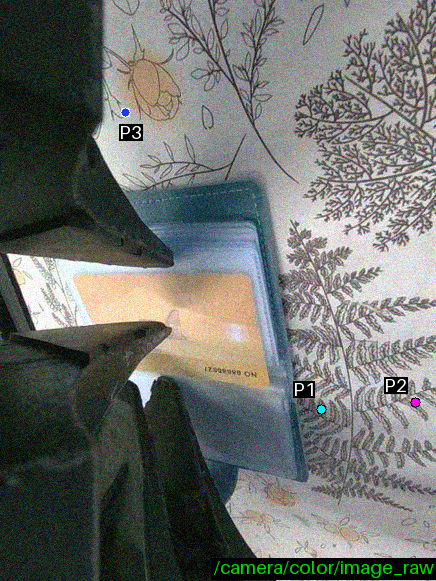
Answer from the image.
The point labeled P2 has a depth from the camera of 6.0 in.
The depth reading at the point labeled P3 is 5.3 in.
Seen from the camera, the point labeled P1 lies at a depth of 6.9 in.
